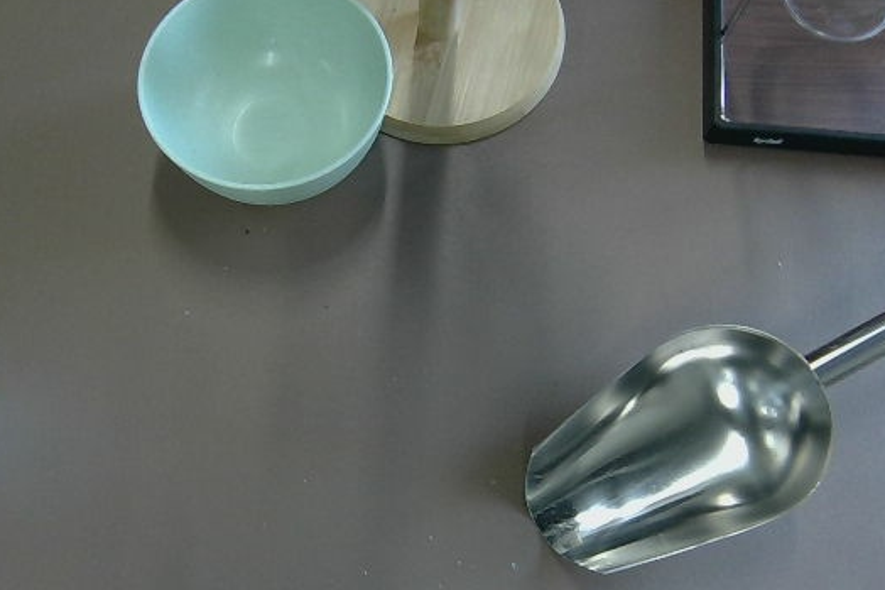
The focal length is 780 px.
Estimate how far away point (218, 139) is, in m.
0.450
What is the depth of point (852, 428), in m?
0.412
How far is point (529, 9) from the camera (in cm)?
47.4
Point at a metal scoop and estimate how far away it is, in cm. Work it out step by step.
Position in the image: (710, 437)
Endpoints: (702, 329), (766, 519)
Span in pixels = √((766 − 702)² + (519 − 329)²) = 200 px
True span ≈ 9.5 cm
Distance = focal length × true span ÷ span in pixels = 780 × 9.5 ÷ 200 = 37.0 cm
